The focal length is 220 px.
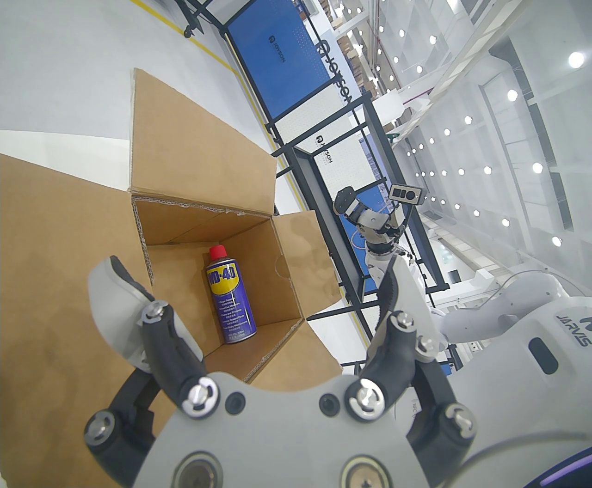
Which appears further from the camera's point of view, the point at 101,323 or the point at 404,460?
the point at 101,323

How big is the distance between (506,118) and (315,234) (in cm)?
557.8

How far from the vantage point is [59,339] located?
0.117 m

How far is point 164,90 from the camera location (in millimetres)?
224

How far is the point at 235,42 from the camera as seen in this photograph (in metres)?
2.873

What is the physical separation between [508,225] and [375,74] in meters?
4.166

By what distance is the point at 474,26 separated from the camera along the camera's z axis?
2937 millimetres

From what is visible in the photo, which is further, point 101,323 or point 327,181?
point 327,181

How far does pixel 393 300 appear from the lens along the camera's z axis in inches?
3.72

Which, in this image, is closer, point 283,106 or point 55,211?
point 55,211

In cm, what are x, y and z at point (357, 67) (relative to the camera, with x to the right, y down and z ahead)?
(135.0, -329.1, 388.0)

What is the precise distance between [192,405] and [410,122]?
6214 millimetres

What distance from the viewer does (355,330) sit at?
3.148 m

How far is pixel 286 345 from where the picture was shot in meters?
0.341

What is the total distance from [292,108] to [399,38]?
143.52 inches

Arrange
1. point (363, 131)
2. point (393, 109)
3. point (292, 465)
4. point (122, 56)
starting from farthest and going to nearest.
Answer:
1. point (393, 109)
2. point (363, 131)
3. point (122, 56)
4. point (292, 465)

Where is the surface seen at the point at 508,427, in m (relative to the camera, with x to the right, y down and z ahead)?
(0.299, 0.238, 0.254)

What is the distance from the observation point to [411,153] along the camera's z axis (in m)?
5.342

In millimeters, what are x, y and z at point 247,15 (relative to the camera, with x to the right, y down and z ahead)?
(-470, -3068, 2720)

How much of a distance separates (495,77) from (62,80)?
19.694 ft

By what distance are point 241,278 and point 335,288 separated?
227mm

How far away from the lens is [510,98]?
3475 millimetres

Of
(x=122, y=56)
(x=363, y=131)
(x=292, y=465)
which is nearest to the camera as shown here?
(x=292, y=465)
